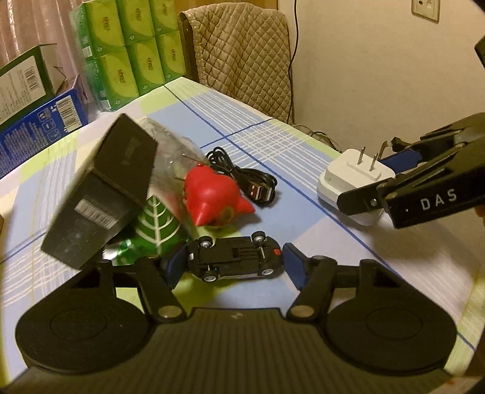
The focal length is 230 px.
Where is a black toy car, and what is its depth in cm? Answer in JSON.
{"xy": [255, 256], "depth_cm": 14.9}
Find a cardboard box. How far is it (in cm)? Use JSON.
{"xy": [106, 193], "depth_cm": 11.5}
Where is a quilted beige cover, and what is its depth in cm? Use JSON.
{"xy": [241, 47], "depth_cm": 62.8}
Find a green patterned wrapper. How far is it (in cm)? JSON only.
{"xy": [157, 230], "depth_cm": 16.2}
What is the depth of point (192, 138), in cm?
30.5
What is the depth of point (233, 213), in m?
0.17
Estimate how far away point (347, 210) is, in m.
0.16
